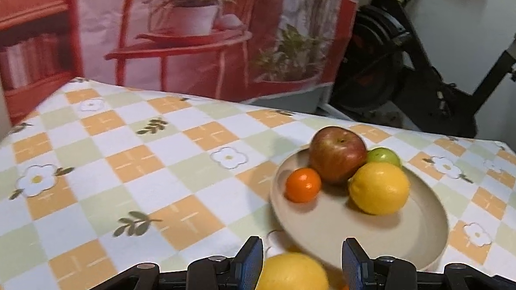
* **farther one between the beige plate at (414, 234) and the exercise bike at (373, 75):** exercise bike
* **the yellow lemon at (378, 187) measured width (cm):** 6.4
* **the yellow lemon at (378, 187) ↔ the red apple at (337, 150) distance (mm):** 60
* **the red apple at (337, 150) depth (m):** 0.343
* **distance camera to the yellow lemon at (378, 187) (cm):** 31.7
